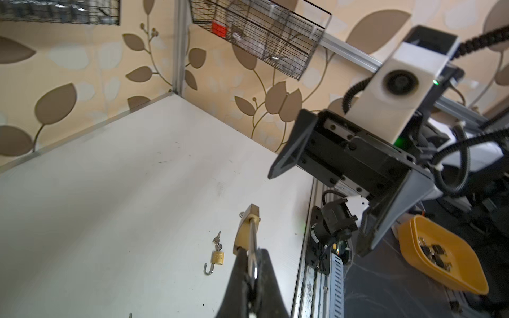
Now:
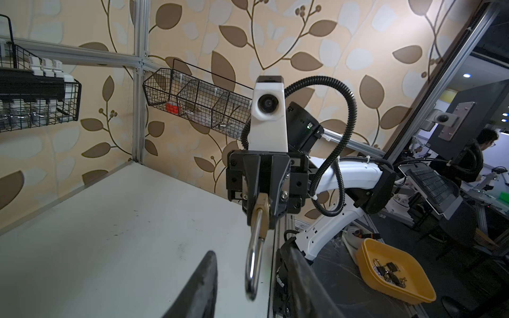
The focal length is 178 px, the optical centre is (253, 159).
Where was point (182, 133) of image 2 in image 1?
[224, 66]
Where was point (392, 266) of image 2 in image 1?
[438, 248]
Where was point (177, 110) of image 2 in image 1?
[224, 32]
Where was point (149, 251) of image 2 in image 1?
[190, 183]
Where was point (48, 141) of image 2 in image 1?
[93, 55]
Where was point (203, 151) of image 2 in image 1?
[246, 90]
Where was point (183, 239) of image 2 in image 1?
[221, 178]
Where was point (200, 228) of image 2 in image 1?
[238, 170]
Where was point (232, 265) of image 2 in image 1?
[267, 212]
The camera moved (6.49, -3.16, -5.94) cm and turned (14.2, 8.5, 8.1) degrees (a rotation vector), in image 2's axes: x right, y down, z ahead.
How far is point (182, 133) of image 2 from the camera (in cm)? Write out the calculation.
Match in image 1: (224, 66)
Lens distortion: small, but non-square pixels can throw off triangulation
Depth ≈ 81.6 cm
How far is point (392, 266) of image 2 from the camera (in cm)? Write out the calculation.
Match in image 1: (438, 248)
Lens distortion: small, but non-square pixels can throw off triangulation
Depth ≈ 71.7 cm
